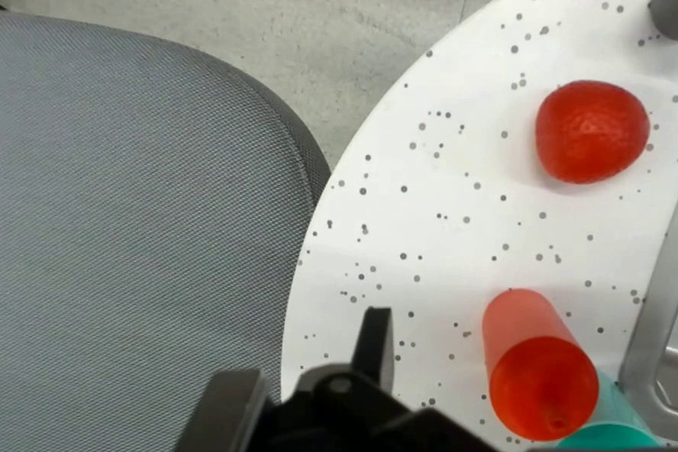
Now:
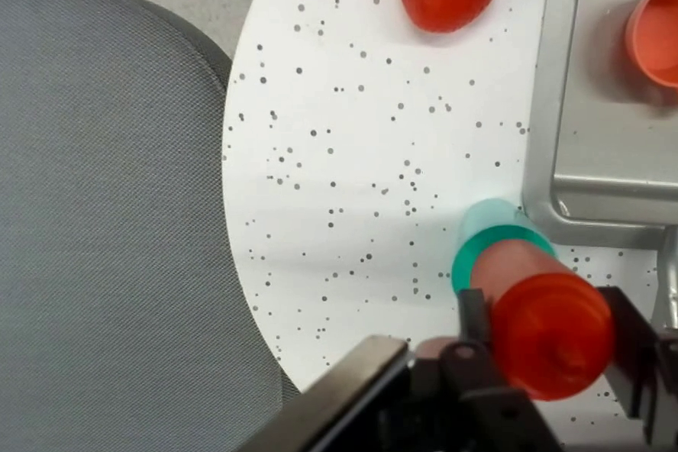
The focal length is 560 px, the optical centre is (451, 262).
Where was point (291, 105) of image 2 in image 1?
[386, 223]
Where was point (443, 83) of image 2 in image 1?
[558, 232]
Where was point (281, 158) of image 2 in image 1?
[360, 275]
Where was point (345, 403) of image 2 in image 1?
on the gripper
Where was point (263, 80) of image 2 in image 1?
[362, 191]
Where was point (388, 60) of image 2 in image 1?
[502, 197]
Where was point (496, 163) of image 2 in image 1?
[599, 328]
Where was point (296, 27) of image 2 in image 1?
[412, 144]
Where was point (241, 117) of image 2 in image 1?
[329, 224]
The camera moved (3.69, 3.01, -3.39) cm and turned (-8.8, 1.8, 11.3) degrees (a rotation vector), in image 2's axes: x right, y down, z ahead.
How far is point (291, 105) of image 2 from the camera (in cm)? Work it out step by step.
Match in image 1: (386, 223)
Lens distortion: small
Without the rotation = (386, 223) rotated by (8.8, -1.8, -11.3) degrees = (351, 151)
Parallax in x = 351 - 291 = 60 px
Pixels from centre = 351 - 451 = -100 px
Depth = (focal length * move right - pixels from centre * move ahead) / parallax = (560 * 3.69 - (-100) * (-3.39)) / 60 = (2066.4 - 339) / 60 = 1727.4 / 60 = 28.8 cm
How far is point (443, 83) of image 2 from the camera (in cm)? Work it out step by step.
Match in image 1: (558, 232)
Lens distortion: small
Without the rotation = (558, 232) rotated by (8.8, -1.8, -11.3) degrees = (526, 126)
Parallax in x = 526 - 443 = 83 px
Pixels from centre = 526 - 451 = 75 px
Depth = (focal length * move right - pixels from centre * move ahead) / parallax = (560 * 3.69 - 75 * (-3.39)) / 83 = (2066.4 - (-254.25)) / 83 = 2320.65 / 83 = 28.0 cm
